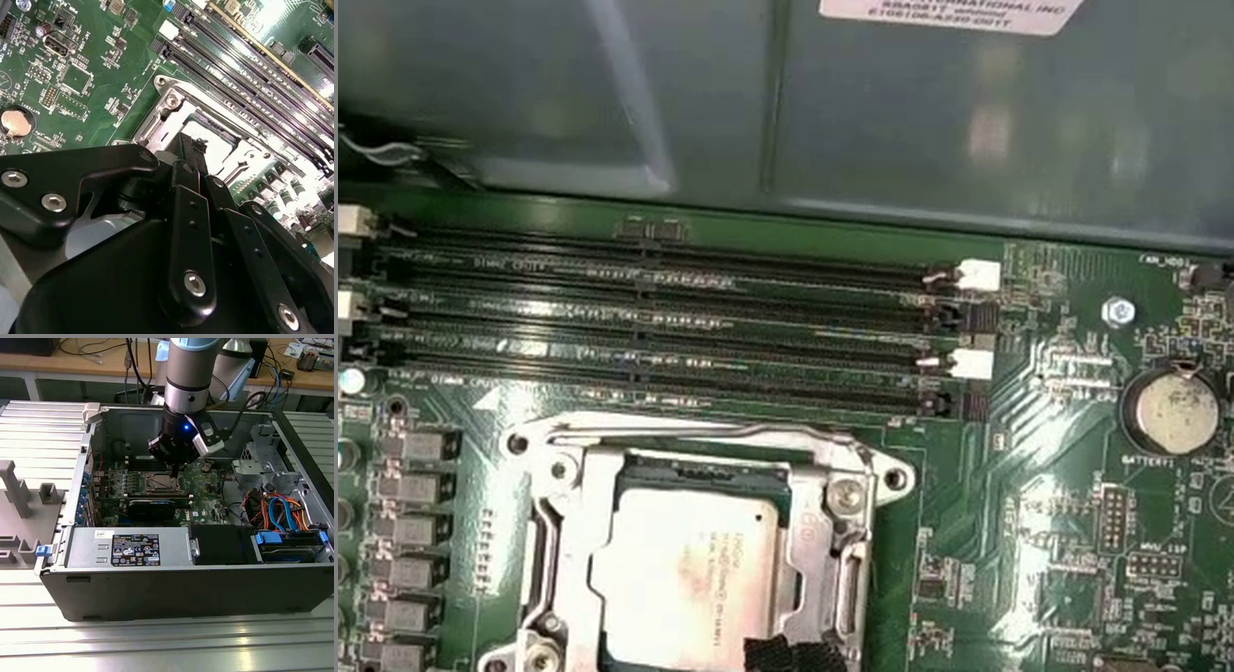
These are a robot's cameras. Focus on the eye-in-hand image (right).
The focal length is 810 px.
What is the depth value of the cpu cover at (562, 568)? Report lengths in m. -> Roughly 0.193 meters.
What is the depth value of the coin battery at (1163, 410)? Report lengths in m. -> Roughly 0.194 meters.
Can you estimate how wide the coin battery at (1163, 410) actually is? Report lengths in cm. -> Roughly 2.3 centimeters.
